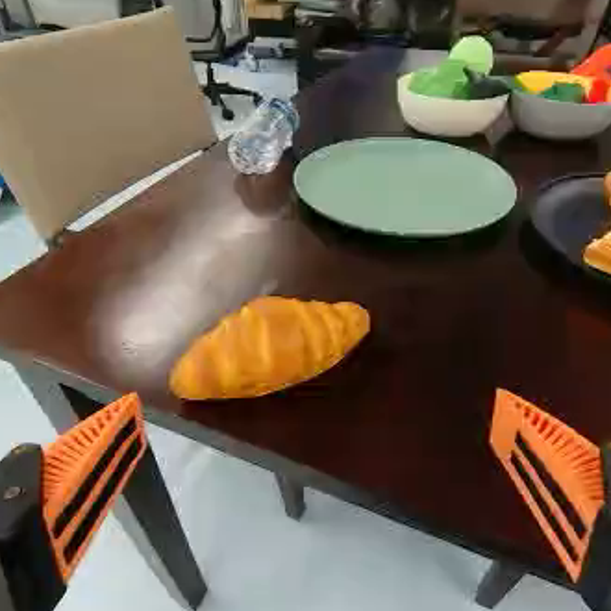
To be horizontally centred in the photo, the black plate at (569, 210) would need to move left.
Toward the croissant at (273, 345), the bottle at (260, 139) must move in the image in this vertical direction: down.
Along the image's vertical axis, the green plate at (380, 186) is displaced from the croissant at (273, 345) in this direction: up.
Carrying the bottle at (260, 139) to the white bowl at (441, 117) means a horizontal move to the right in the frame.
